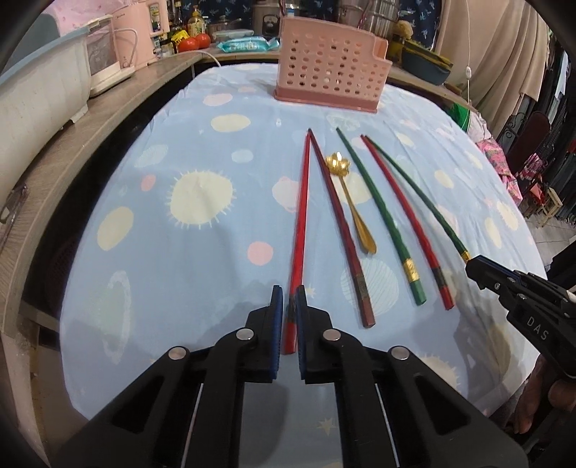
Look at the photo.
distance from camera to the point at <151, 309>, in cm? 12.9 centimeters.
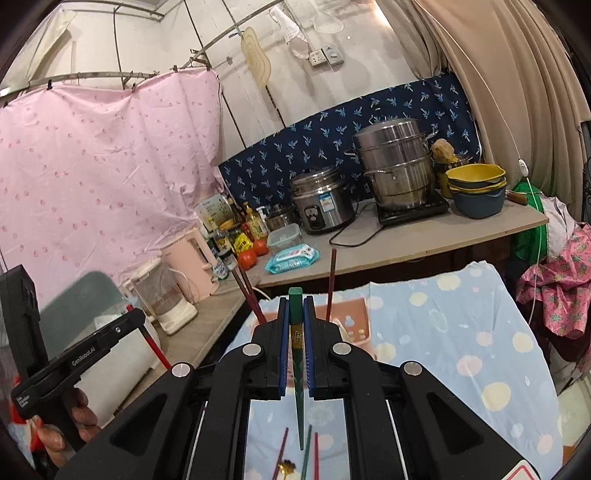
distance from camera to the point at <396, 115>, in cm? 88.8 centimeters.
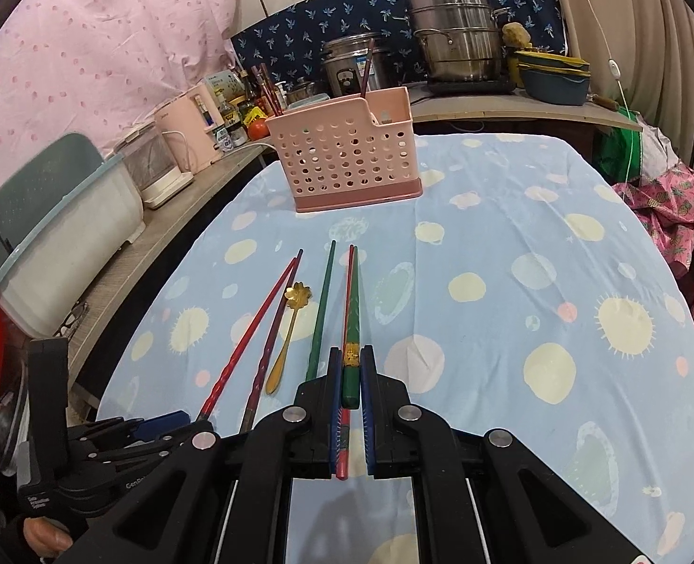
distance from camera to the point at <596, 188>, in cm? 29.2 centimeters.
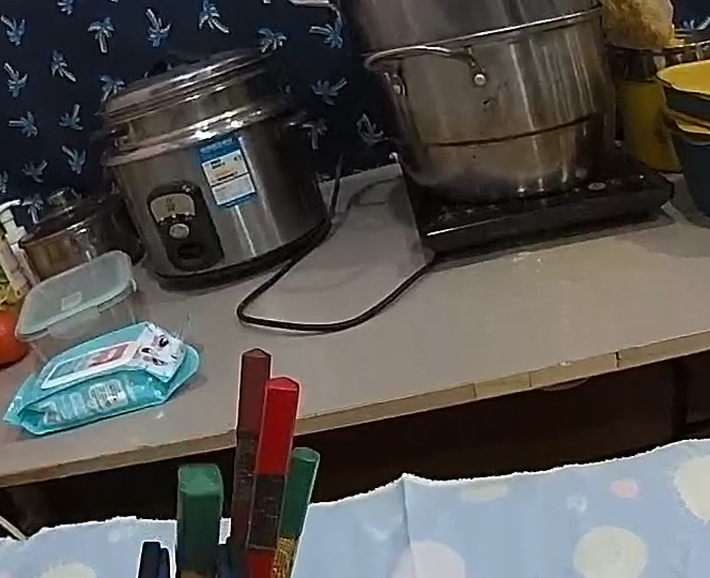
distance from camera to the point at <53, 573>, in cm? 40.6 centimeters.
